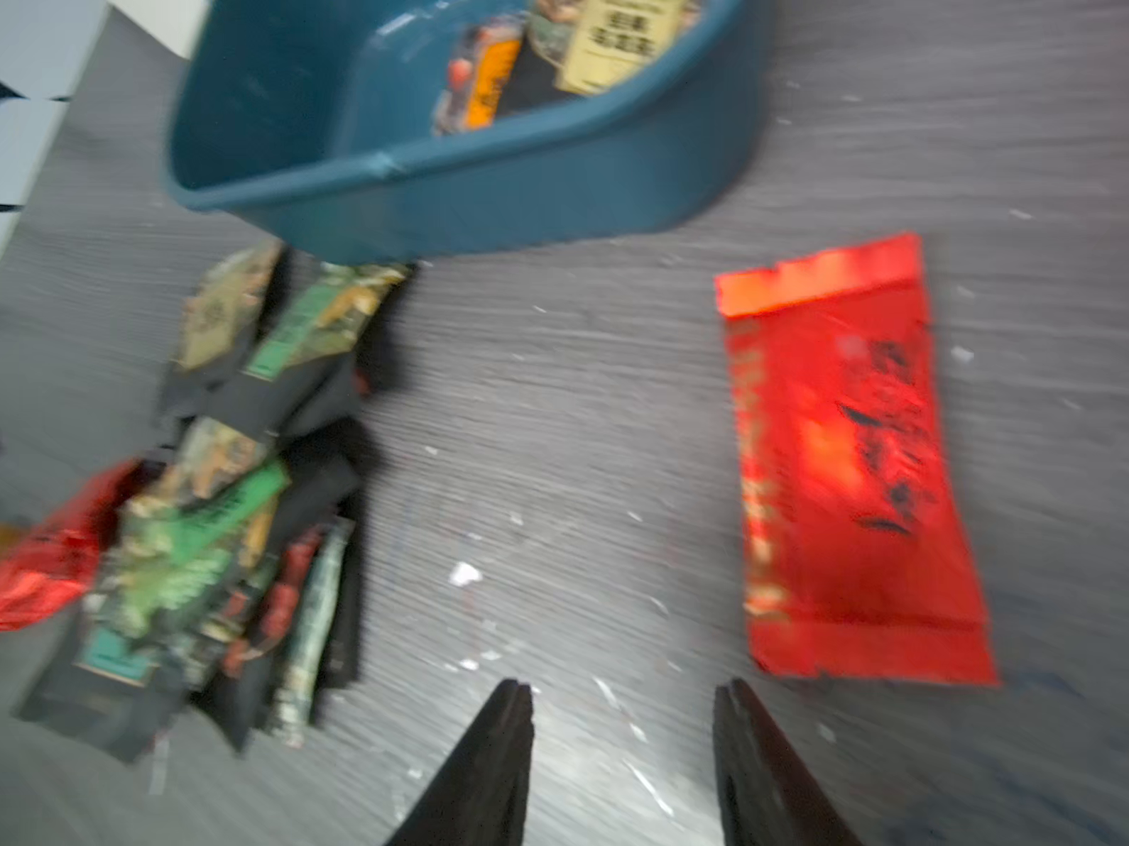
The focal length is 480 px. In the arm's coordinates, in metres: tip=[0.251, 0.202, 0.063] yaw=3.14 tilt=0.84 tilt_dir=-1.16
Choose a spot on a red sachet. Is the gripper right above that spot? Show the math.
Red sachet: at (861, 578)
Spot straight below the gripper: (702, 665)
Gap right in the picture: about 0.044 m
Gap up in the picture: about 0.022 m
Picture right, in the arm's axes = (cos(yaw), sin(yaw)) = (cos(3.14), sin(3.14)) = (-1.000, 0.002)
Picture up, in the arm's axes = (-sin(yaw), cos(yaw)) = (-0.002, -1.000)
Move = gap right * picture right + gap up * picture up = 0.044 * (-1.000, 0.002) + 0.022 * (-0.002, -1.000) = (-0.044, -0.022) m
New position = tip + move = (0.251, 0.202) + (-0.044, -0.022) = (0.207, 0.180) m
Length of the move = sqrt((-0.044)^2 + (-0.022)^2) = 0.049 m
Lined up (within 0.02 m)? 0.049 >= 0.02, so no
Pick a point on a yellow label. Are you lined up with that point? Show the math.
Yellow label: at (629, 30)
Spot straight below the gripper: (702, 665)
Gap right in the picture: about -0.009 m
Gap up in the picture: about 0.190 m
Picture right, in the arm's axes = (cos(yaw), sin(yaw)) = (cos(3.14), sin(3.14)) = (-1.000, 0.002)
Picture up, in the arm's axes = (-sin(yaw), cos(yaw)) = (-0.002, -1.000)
Move = gap right * picture right + gap up * picture up = -0.009 * (-1.000, 0.002) + 0.190 * (-0.002, -1.000) = (0.009, -0.190) m
New position = tip + move = (0.251, 0.202) + (0.009, -0.190) = (0.260, 0.012) m
Length of the move = sqrt(0.009^2 + (-0.190)^2) = 0.190 m
Lined up (within 0.02 m)? 0.190 >= 0.02, so no
